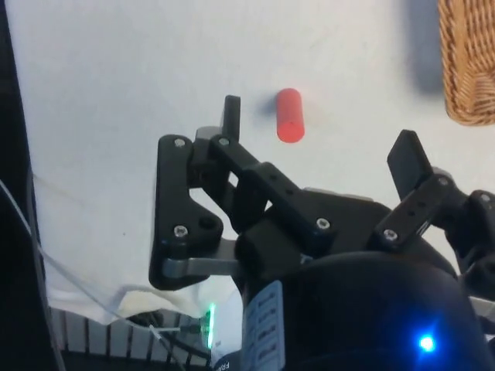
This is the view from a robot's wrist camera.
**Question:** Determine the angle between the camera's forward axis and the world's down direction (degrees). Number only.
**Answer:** 42

